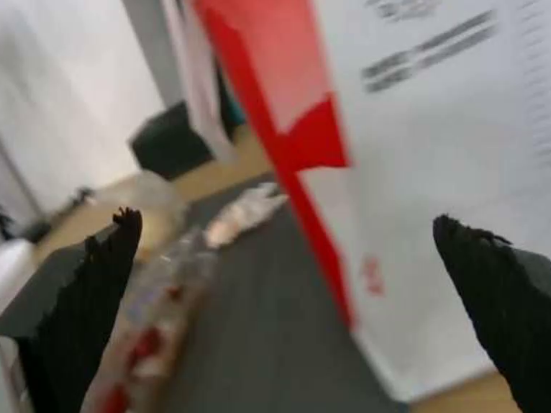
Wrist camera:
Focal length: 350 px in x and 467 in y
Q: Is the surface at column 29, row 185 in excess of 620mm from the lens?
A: Yes.
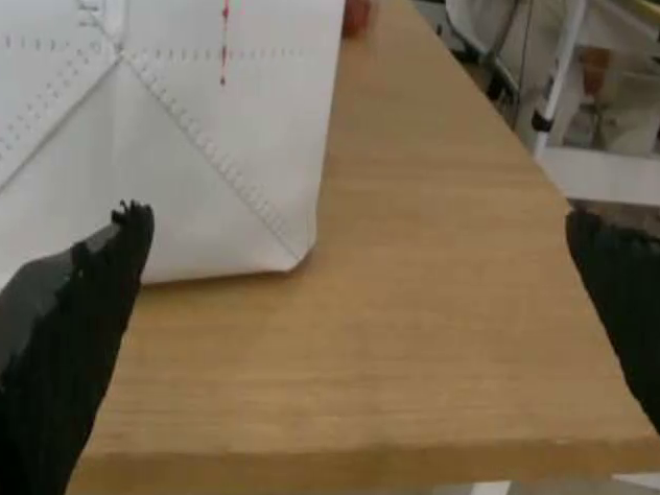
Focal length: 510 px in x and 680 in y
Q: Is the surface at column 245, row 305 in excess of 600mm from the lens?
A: No.
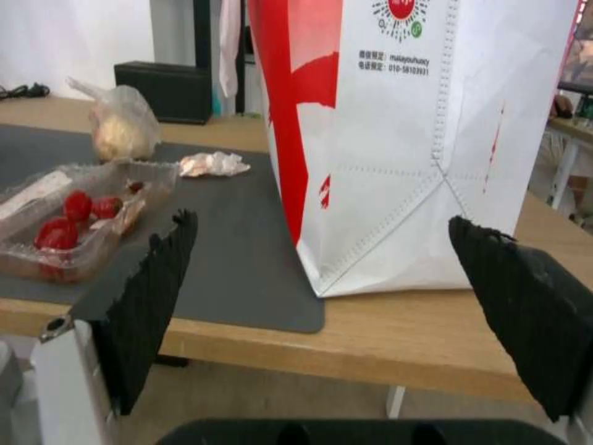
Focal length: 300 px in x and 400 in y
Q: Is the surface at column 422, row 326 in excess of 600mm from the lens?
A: No.
